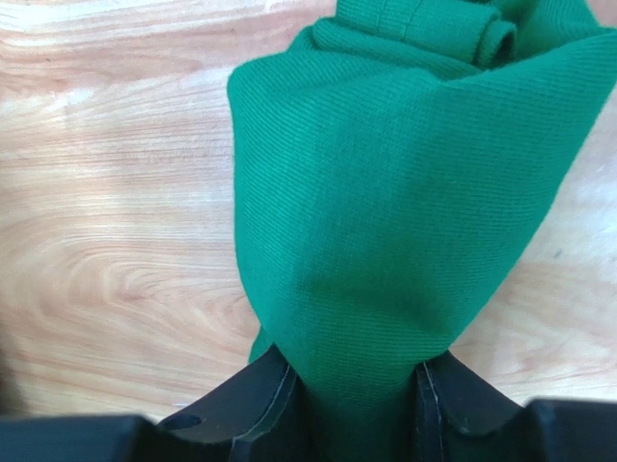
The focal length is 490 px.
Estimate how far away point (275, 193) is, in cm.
10.5
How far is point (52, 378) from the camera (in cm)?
25.2
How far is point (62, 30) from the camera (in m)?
0.175
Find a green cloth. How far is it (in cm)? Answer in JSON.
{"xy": [412, 120], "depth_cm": 9.4}
